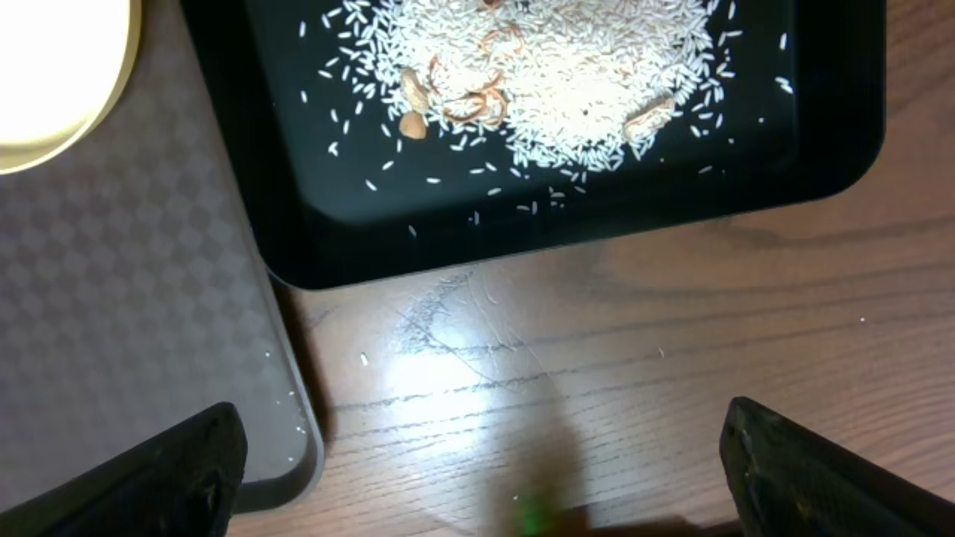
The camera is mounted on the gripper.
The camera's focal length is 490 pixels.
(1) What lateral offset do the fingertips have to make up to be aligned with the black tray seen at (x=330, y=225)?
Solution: 77 mm left
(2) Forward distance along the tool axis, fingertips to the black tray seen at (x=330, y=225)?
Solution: about 170 mm
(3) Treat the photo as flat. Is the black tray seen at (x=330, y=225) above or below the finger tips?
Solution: above
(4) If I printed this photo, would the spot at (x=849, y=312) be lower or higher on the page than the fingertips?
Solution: higher
